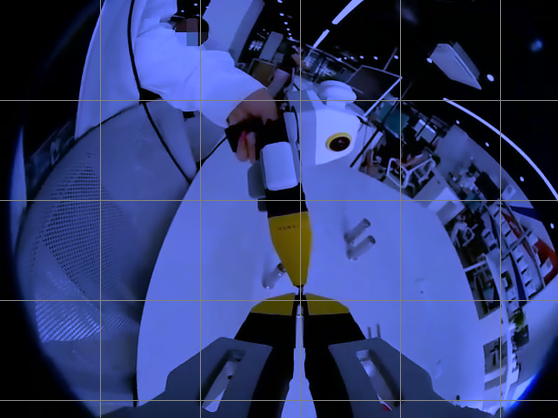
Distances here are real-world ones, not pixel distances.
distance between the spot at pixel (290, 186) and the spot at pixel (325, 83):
123 mm
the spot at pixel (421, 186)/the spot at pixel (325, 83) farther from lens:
the spot at pixel (421, 186)
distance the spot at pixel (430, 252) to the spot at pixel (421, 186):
3285 mm
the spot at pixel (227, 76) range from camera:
163 mm
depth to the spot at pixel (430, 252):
535 mm
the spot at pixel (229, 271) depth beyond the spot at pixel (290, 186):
125 mm
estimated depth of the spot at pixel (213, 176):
352 mm
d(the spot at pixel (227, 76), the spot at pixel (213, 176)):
224 mm
